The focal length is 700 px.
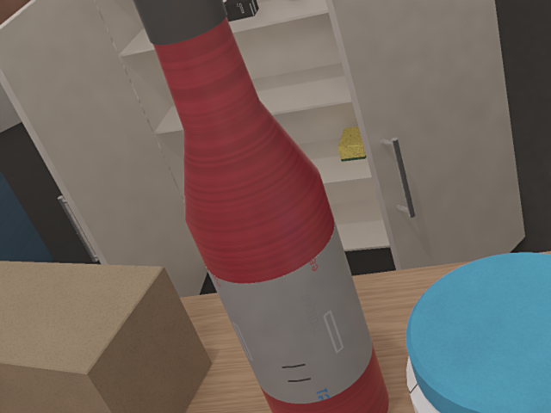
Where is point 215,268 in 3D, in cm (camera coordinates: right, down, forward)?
(-2.5, 2.6, 29.1)

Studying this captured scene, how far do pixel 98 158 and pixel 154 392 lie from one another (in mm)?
1087

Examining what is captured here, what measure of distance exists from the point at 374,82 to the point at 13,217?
4.078ft

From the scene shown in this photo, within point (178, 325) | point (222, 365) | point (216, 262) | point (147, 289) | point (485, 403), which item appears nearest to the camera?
point (485, 403)

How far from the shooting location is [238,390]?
1.307 ft

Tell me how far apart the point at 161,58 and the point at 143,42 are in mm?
1366

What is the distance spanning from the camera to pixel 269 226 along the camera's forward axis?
27.1 cm

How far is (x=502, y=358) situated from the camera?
21.6 centimetres

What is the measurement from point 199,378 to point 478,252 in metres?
1.16

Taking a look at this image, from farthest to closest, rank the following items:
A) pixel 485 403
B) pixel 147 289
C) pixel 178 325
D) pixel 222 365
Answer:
pixel 222 365
pixel 178 325
pixel 147 289
pixel 485 403

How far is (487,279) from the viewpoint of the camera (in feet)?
0.81

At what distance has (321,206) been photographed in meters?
0.29

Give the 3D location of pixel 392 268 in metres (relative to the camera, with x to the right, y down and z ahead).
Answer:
(0.271, 0.145, 1.632)

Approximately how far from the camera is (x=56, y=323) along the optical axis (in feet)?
1.20

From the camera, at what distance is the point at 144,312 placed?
0.36 metres

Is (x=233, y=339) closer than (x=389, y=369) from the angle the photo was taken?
No

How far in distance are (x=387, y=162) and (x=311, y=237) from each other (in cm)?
93.7

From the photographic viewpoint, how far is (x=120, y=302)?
36.4cm

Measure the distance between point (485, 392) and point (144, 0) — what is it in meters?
0.17

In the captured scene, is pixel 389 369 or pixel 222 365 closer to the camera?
pixel 389 369

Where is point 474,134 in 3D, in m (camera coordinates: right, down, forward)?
(0.383, -0.138, 1.352)

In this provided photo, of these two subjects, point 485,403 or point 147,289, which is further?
point 147,289

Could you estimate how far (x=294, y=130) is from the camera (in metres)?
1.79
